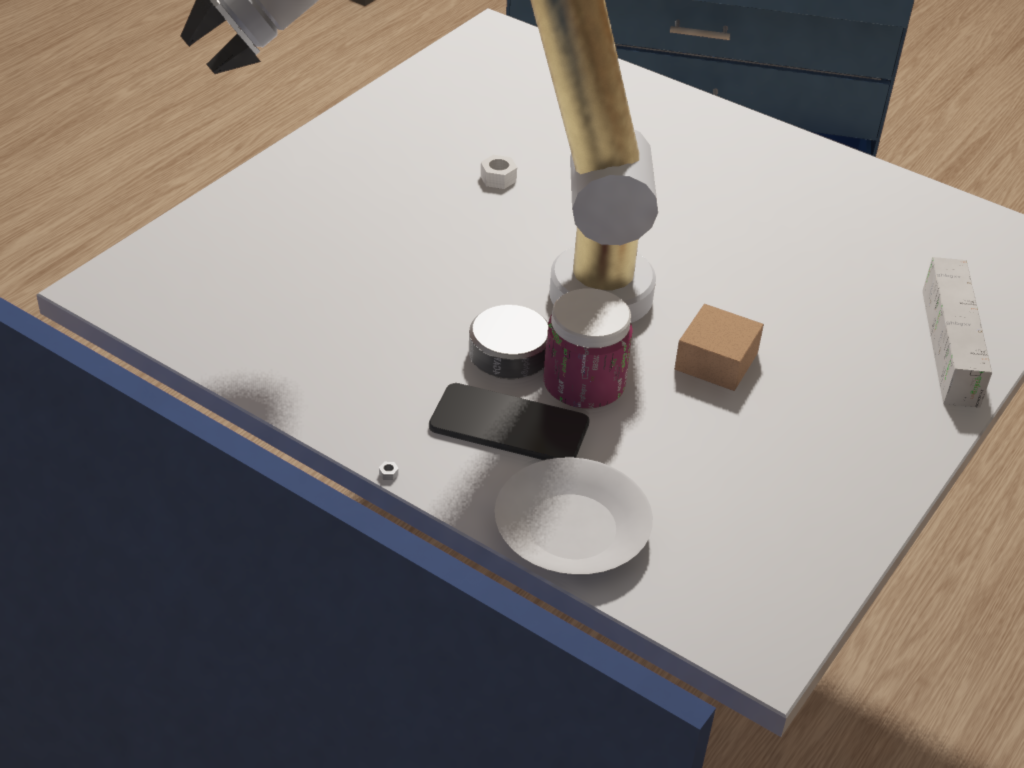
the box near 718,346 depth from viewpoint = 1.51 meters
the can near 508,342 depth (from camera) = 1.51 meters
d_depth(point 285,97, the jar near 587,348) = 1.73 meters
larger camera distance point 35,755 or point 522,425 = point 35,755
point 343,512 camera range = 1.03 meters
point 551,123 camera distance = 1.88 meters
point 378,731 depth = 1.17 meters
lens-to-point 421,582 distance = 1.01 meters
